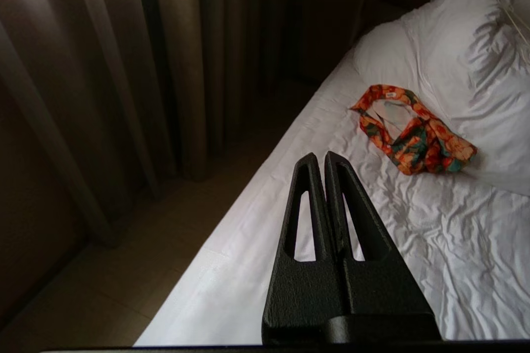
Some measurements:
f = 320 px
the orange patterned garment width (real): 0.213m.
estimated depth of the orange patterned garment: 1.042m.
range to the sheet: 0.920m.
